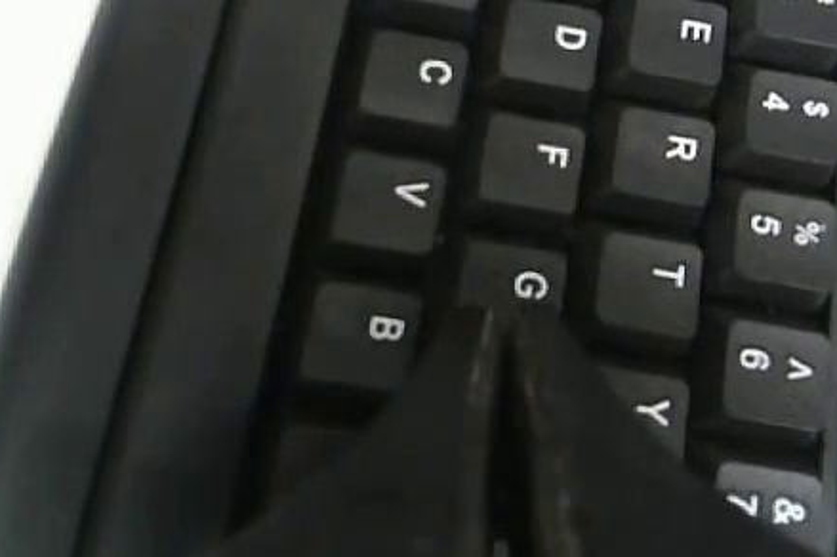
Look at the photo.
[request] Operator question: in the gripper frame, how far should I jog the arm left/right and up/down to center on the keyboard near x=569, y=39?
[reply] Right 10 mm, up 41 mm.
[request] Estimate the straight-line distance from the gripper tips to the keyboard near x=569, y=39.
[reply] Approximately 57 mm.
